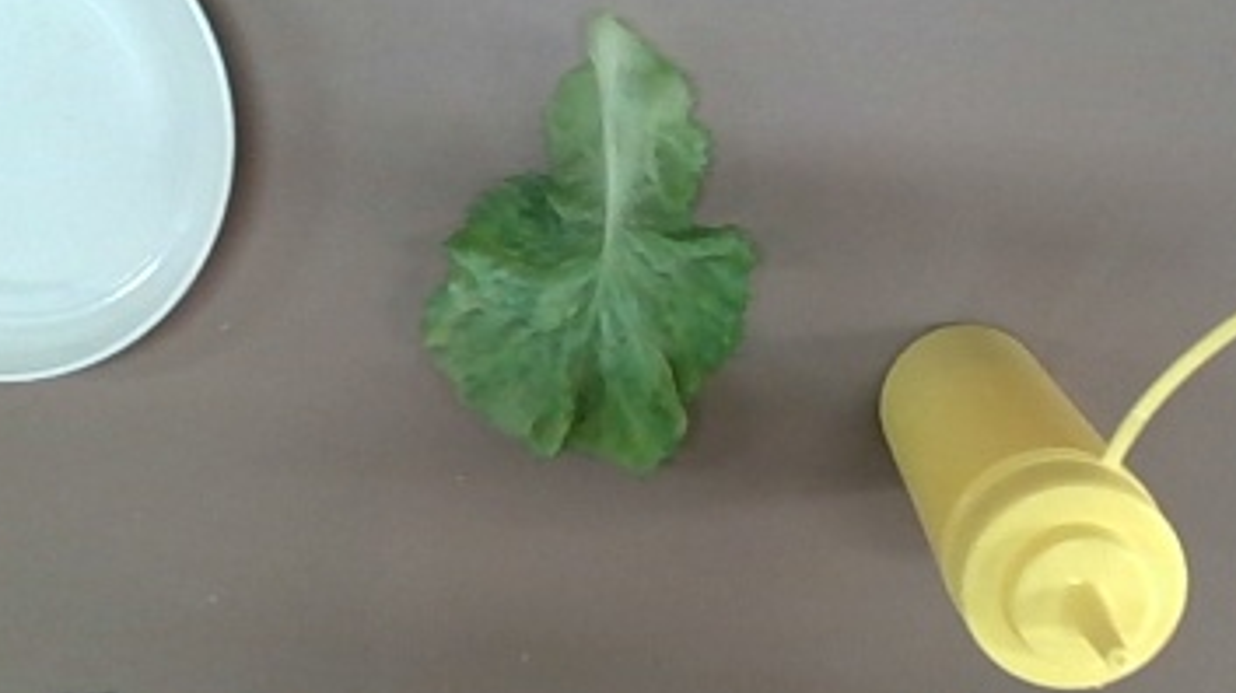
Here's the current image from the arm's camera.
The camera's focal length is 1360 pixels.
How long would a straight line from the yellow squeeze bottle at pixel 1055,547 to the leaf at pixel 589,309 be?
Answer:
208 mm
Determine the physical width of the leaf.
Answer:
109 mm
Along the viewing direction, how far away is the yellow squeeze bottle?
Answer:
360 mm
